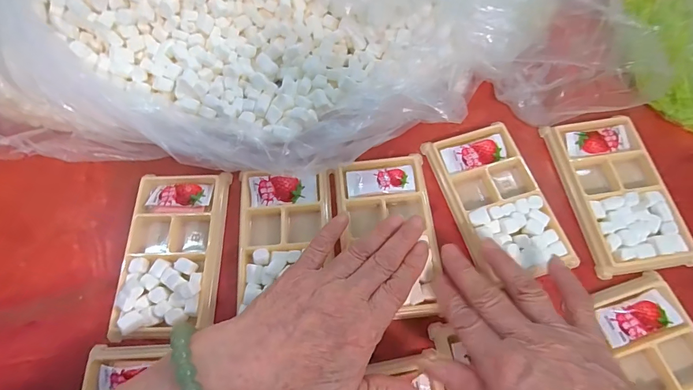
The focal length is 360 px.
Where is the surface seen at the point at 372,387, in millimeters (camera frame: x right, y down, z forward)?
(16, 116, 219)

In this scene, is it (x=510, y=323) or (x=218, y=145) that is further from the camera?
(x=218, y=145)

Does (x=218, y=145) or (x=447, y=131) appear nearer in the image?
(x=218, y=145)

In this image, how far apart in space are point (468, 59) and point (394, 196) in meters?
0.131

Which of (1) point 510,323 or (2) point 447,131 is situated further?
(2) point 447,131

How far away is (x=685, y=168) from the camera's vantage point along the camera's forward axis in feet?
1.055

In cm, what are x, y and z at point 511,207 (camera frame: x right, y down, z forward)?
(13.5, 1.0, 29.7)

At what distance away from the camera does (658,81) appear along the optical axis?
0.249 metres

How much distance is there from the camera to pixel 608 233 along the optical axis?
0.942 feet

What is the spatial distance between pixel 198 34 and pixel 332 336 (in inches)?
11.91

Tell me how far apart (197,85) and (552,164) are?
0.330m

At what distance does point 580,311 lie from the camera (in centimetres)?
21.7

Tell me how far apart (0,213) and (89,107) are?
0.135 meters

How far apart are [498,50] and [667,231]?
0.647 feet

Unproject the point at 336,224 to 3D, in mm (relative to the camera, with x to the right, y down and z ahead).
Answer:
(-7, 22, 272)

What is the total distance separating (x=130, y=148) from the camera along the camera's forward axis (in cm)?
32.4

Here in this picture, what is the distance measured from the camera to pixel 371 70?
12.98 inches

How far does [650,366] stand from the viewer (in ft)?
0.844

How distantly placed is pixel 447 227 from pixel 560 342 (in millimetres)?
124

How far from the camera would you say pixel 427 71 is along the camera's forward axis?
311 mm

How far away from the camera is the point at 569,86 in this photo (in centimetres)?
32.4
